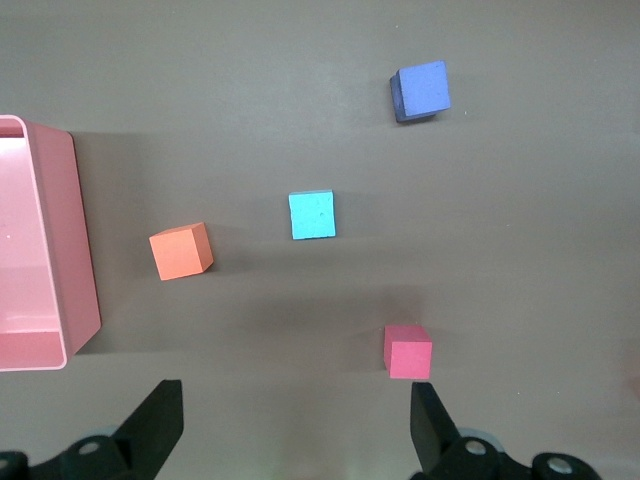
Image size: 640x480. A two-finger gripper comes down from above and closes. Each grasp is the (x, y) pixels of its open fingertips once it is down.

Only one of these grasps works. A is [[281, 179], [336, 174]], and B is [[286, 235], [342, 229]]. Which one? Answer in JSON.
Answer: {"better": "B", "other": "misses"}

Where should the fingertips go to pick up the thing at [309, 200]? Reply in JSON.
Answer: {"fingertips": [[285, 215], [339, 210]]}

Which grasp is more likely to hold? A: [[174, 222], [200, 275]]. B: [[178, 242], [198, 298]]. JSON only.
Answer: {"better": "A", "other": "finger_hits_object"}

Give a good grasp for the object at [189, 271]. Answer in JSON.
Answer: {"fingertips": [[157, 231], [208, 270]]}

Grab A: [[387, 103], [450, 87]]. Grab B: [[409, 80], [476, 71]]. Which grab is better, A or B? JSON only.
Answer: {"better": "A", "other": "finger_hits_object"}

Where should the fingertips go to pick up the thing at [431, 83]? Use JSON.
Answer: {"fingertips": [[388, 104], [449, 83]]}

